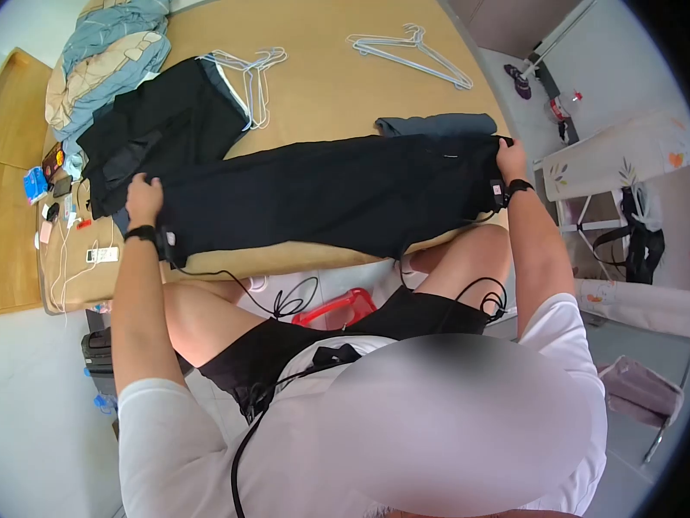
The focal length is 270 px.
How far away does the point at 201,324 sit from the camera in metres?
0.480

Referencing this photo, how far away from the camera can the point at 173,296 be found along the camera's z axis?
490mm

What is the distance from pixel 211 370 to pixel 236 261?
27.7 centimetres

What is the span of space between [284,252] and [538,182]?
1326 mm

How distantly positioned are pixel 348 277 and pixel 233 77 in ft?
2.715

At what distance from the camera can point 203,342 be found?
1.548 feet

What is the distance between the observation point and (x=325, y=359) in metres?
0.448

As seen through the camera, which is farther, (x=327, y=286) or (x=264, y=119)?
(x=327, y=286)

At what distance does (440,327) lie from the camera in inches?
20.36

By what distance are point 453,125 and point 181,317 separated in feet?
2.676

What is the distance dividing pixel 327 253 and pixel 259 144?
0.330 metres

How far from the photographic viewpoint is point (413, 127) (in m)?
0.608

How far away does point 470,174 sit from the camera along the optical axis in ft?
1.915

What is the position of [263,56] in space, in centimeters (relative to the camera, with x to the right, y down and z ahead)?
(-22.8, -62.4, 60.4)

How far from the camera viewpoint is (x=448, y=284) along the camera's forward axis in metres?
0.558

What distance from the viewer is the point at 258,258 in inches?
24.97

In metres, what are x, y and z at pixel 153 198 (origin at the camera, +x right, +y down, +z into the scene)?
(-0.373, -0.123, 0.412)

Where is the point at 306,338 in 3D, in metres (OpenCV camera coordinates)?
(-0.081, 0.171, 0.548)

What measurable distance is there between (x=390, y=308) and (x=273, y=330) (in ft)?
0.896
